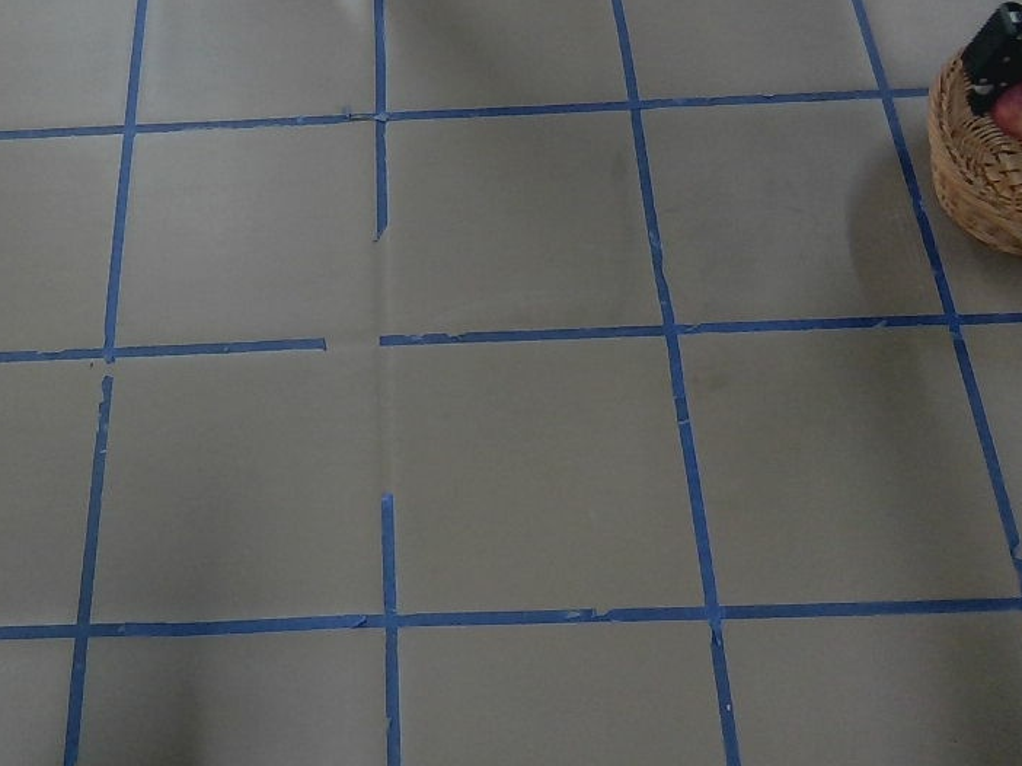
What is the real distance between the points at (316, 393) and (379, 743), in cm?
28.4
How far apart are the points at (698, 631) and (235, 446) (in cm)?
39.3
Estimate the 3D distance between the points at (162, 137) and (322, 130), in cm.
15.6
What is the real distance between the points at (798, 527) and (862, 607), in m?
0.072
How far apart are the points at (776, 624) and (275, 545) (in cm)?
38.9
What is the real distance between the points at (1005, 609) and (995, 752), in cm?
10.7
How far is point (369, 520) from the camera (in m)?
0.823
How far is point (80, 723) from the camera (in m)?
0.767
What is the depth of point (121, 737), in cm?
76.4
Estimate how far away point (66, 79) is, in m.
1.029
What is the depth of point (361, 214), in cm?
93.9
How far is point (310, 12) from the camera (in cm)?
103.9
